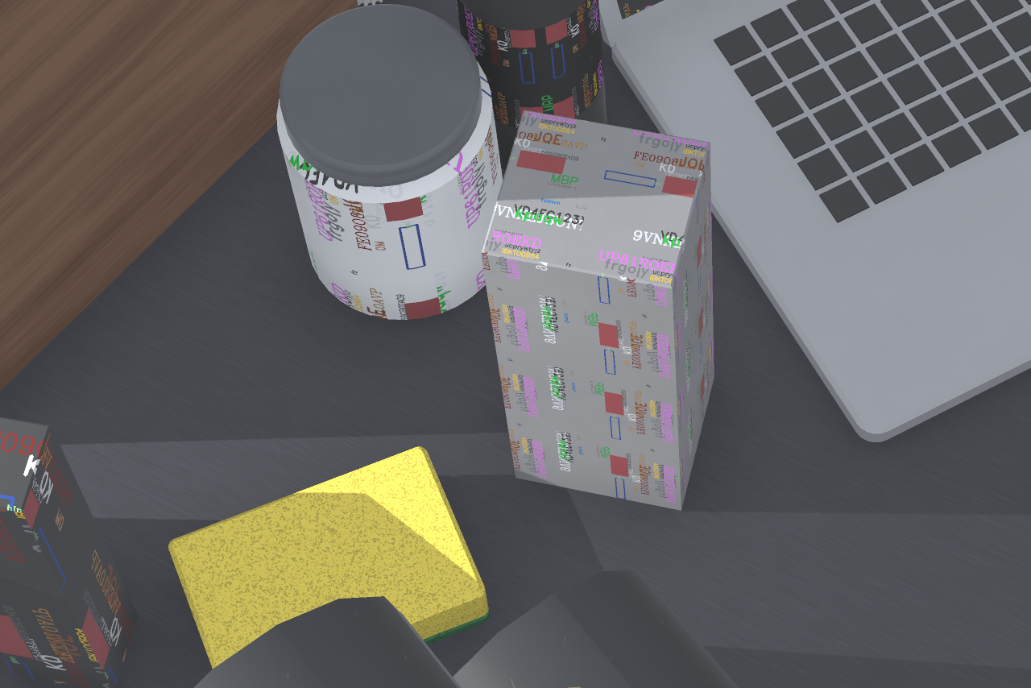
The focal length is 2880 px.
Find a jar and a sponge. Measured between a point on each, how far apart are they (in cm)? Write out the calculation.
Jar: pixel (391, 159), depth: about 115.7 cm
Sponge: pixel (334, 557), depth: about 117.7 cm
Gap across the image: about 16.3 cm
Depth gap = 117.7 - 115.7 = 2.0 cm
Total distance = sqrt(gap across the image^2 + depth gap^2) = sqrt(16.3^2 + 2.0^2) = 16.4 cm
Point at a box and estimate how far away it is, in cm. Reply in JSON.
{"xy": [603, 305], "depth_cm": 106.9}
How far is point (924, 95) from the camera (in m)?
1.285
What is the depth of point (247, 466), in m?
1.233
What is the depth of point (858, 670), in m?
1.169
